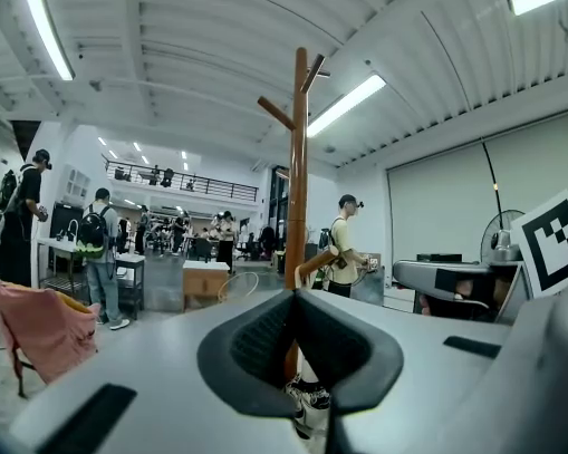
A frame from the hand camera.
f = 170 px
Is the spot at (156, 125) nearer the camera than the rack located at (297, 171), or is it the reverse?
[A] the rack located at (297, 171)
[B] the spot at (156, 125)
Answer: [A] the rack located at (297, 171)
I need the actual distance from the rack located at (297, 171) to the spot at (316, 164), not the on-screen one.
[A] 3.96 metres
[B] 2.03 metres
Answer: [A] 3.96 metres
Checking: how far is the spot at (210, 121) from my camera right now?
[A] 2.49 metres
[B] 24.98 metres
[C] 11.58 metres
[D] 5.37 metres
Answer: [A] 2.49 metres
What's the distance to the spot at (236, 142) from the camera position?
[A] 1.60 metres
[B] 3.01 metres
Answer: [B] 3.01 metres
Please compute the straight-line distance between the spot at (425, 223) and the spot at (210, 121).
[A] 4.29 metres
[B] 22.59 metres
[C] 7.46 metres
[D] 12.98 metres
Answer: [A] 4.29 metres
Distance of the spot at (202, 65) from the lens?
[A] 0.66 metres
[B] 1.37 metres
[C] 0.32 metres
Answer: [B] 1.37 metres
